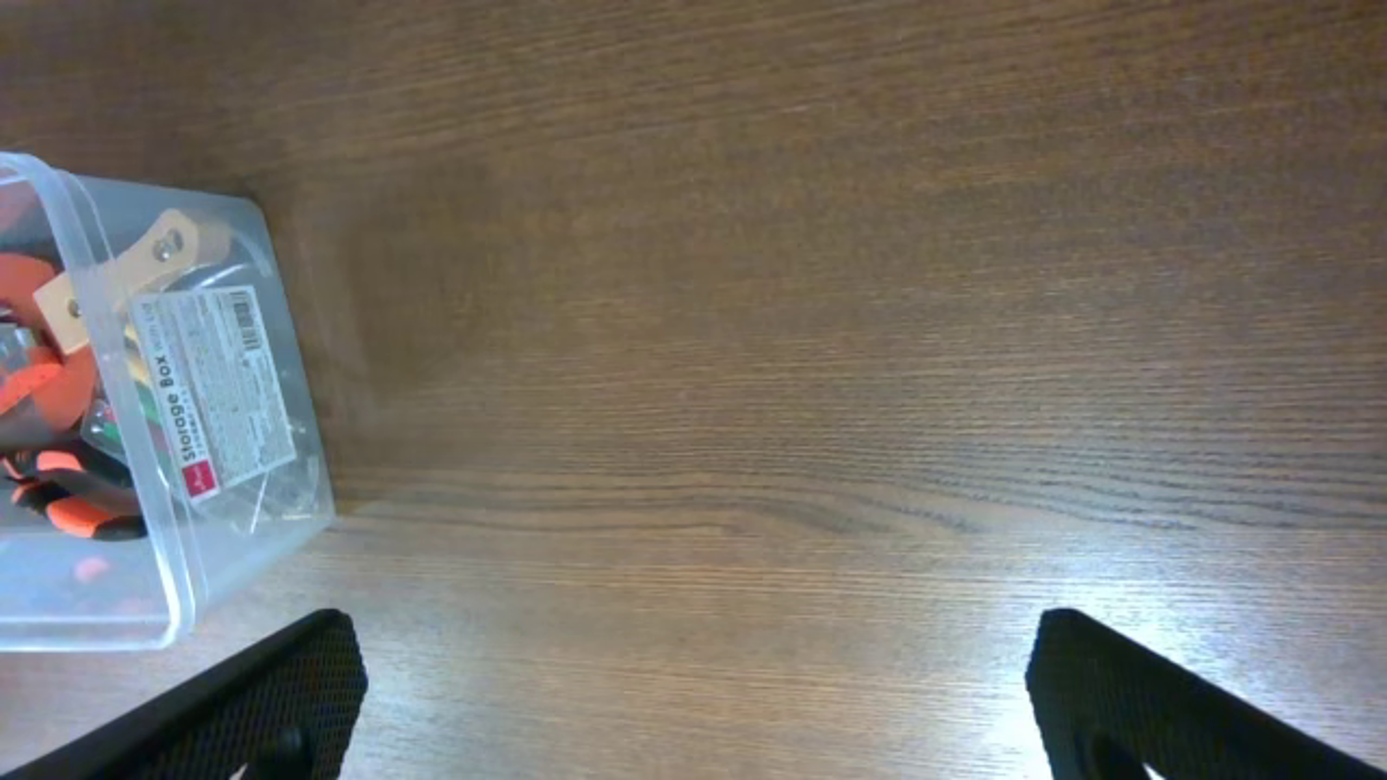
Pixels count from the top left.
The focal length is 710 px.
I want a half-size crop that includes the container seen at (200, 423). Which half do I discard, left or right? right
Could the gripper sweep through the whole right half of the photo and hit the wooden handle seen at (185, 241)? no
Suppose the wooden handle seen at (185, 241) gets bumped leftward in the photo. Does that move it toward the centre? no
